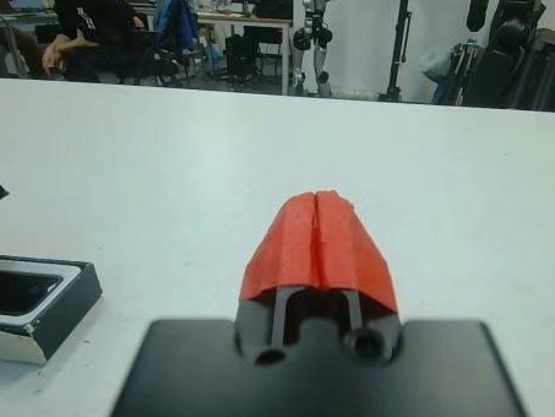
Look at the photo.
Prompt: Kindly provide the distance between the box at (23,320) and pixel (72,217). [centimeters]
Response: 13.9

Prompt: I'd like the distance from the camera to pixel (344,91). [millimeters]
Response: 2918

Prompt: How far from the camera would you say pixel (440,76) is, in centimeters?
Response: 238.4

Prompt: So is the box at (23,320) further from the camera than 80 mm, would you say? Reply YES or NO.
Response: YES

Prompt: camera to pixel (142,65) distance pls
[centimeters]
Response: 251.7

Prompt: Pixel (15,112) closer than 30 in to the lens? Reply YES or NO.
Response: YES

